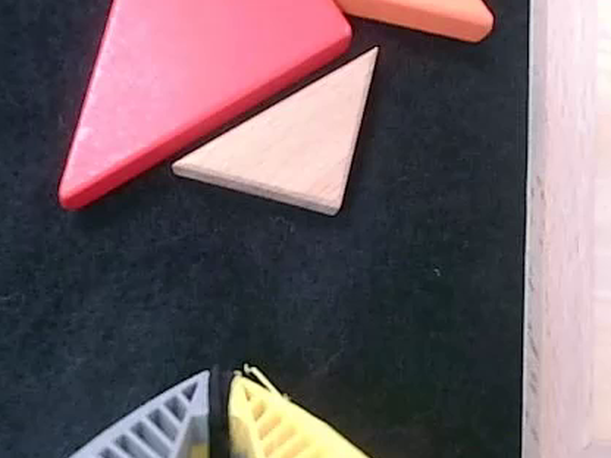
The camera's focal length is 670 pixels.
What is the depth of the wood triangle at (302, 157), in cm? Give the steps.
Real size ≈ 2.4 cm
Endpoints: (273, 106), (334, 213)
Size in pixels = √((334 - 273)² + (213 - 106)²) = 123 px
Depth = focal length × real size / size in pixels = 670 × 2.4 / 123 = 13.1 cm
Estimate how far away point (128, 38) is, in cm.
13.0
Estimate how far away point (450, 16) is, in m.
0.138
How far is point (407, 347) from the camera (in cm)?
13.4
